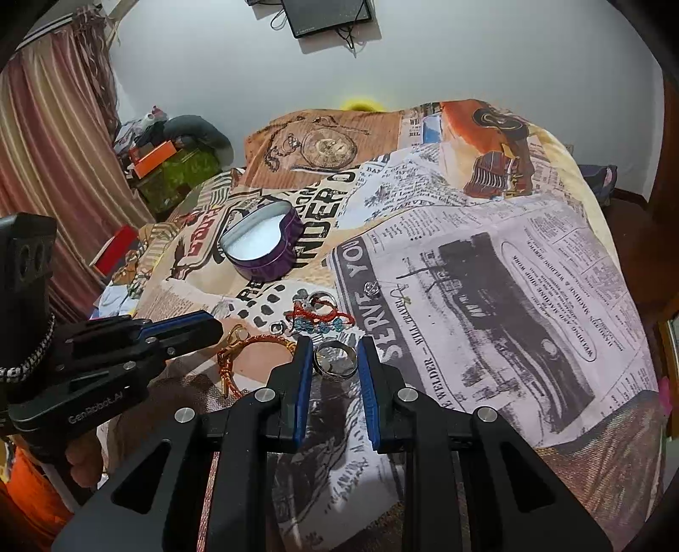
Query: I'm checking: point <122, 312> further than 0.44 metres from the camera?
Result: Yes.
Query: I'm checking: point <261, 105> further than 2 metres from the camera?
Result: No.
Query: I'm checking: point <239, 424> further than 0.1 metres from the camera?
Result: No.
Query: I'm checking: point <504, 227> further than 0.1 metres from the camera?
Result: Yes.
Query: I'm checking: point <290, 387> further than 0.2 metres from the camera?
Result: No.
